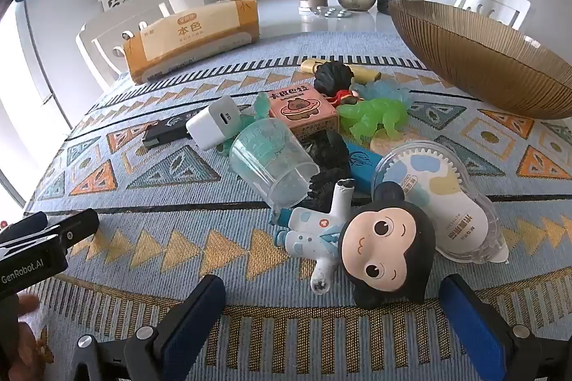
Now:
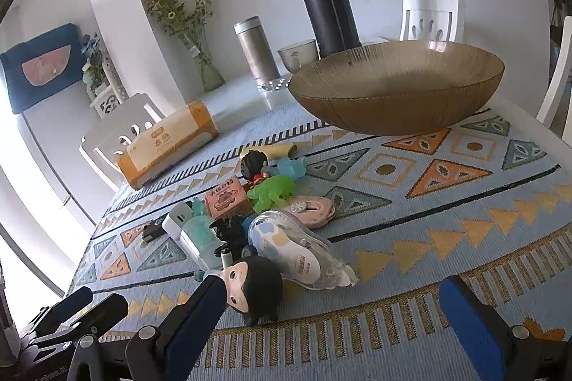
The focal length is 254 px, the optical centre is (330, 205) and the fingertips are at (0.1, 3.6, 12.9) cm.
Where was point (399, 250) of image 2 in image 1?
[522, 230]
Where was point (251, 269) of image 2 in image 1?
[417, 222]
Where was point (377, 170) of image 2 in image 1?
[482, 135]
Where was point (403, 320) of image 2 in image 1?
[533, 306]
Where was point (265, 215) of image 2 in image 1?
[419, 144]
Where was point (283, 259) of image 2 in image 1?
[431, 214]
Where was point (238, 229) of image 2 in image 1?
[345, 153]
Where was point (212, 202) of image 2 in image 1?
[278, 106]
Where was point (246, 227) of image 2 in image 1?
[354, 154]
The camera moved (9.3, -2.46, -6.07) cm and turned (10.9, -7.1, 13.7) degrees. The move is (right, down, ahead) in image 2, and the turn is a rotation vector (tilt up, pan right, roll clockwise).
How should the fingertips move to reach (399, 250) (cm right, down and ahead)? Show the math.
Same point in image 1: (522, 230)
Lens distortion: too large to triangulate
Depth by eye ≈ 17.0 cm
Right of the camera = (x - centre x) × depth / focal length = (399 - 330) × 17.0 / 254 = 4.6 cm
Down from the camera = (y - centre y) × depth / focal length = (250 - 205) × 17.0 / 254 = 3.0 cm
From the fingertips = (right, down, depth) - fingertips = (4.6, 3.0, 17.0) - (0.1, 3.6, 12.9) = (4.5, -0.6, 4.1) cm
Between the fingers? no
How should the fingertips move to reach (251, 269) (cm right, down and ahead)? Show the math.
Same point in image 1: (417, 222)
Lens distortion: small
Without the rotation = (417, 222) rotated by (-10.9, 7.1, -13.7) degrees = (464, 247)
Disparity in x = 464 - 251 = 213 px
Pixels from centre = 464 - 330 = 134 px
Depth = (focal length × move right - pixels from centre × move ahead) / disparity = (254 × 9.3 - 134 × (-6.07)) / 213 = (2362.2 - (-813.38)) / 213 = 3175.58 / 213 = 14.9 cm
Right of the camera ≈ -4.9 cm
Down from the camera ≈ 4.0 cm
From the fingertips = (right, down, depth) - fingertips = (-4.9, 4.0, 14.9) - (0.1, 3.6, 12.9) = (-5.0, 0.4, 2.0) cm
Between the fingers? no
